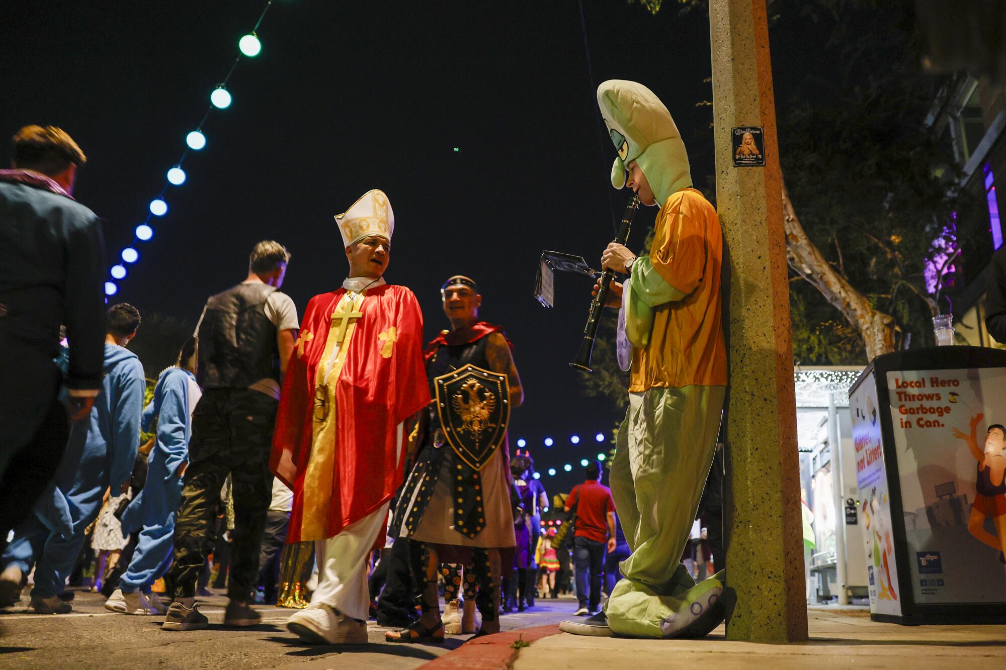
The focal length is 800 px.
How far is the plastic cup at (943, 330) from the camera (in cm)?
630.9
